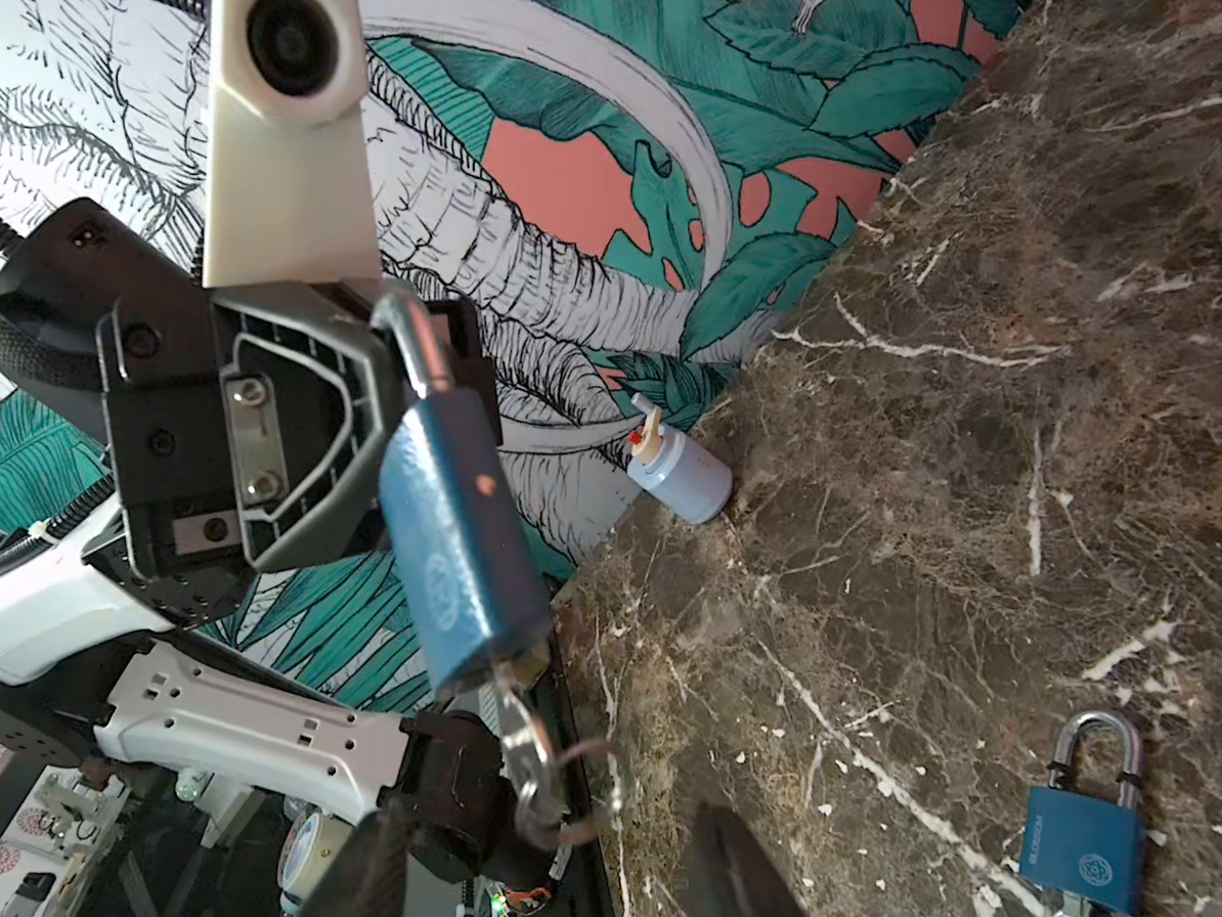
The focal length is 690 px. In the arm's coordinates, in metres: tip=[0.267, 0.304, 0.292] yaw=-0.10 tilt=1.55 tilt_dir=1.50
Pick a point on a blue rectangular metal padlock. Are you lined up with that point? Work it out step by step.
Blue rectangular metal padlock: at (460, 535)
Where the gripper would land if lowered vertically: below the image
Error right in the image ≈ 0.020 m
Error up in the image ≈ 0.018 m
Image right, in the arm's axes = (cos(yaw), sin(yaw)) = (cos(-0.10), sin(-0.10)) = (0.995, -0.100)
Image up, in the arm's axes = (-sin(yaw), cos(yaw)) = (0.100, 0.995)
Move = error right × image right + error up × image up = 0.020 × (0.995, -0.100) + 0.018 × (0.100, 0.995) = (0.022, 0.016) m
New position = tip + move = (0.267, 0.304) + (0.022, 0.016) = (0.289, 0.320) m
Distance to move = √(0.022² + 0.016²) = 0.027 m
Lined up (within 0.02 m)? 0.027 ≥ 0.02, so no
